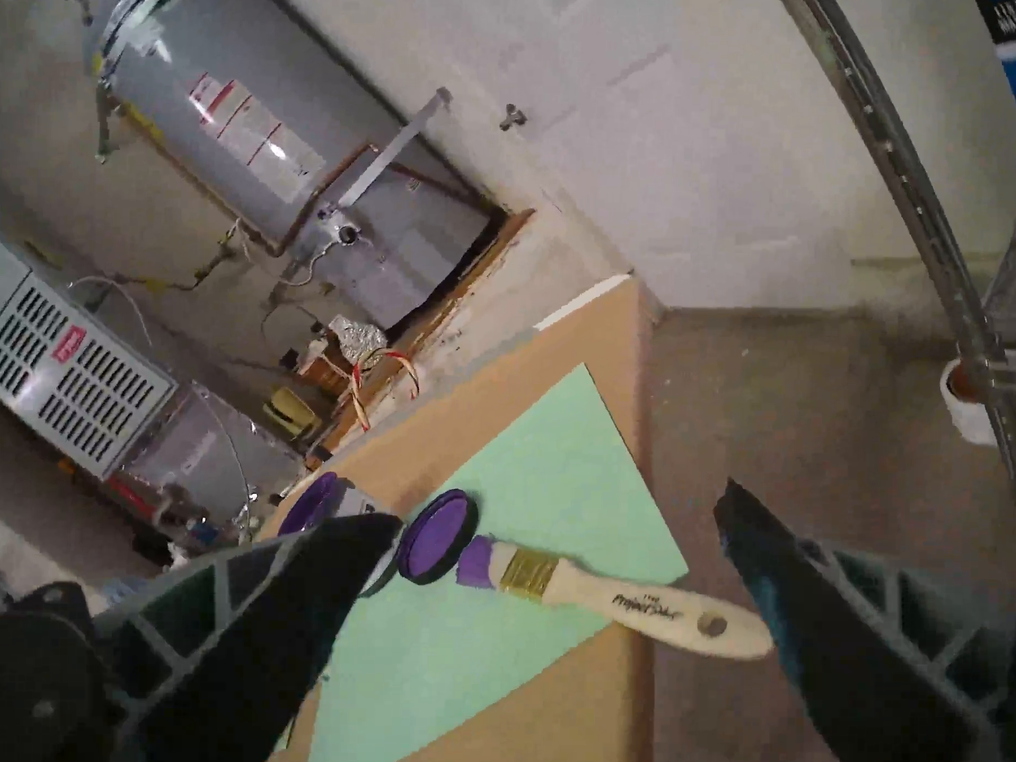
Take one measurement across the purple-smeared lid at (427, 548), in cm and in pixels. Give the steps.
Physical size ≈ 7.3 cm
Endpoints: (404, 576), (471, 499)
Size in pixels = sqrt((471 - 404)^2 + (576 - 499)^2) = 102 px
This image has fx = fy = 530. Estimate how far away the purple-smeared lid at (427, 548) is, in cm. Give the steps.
Distance = focal length * physical size / size in pixels = 530 * 7.3 / 102 = 37.9 cm
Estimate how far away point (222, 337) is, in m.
2.053
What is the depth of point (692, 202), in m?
1.351
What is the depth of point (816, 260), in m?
1.212
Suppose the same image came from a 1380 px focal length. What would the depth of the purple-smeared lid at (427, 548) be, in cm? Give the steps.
Distance = focal length * physical size / size in pixels = 1380 * 7.3 / 102 = 98.8 cm
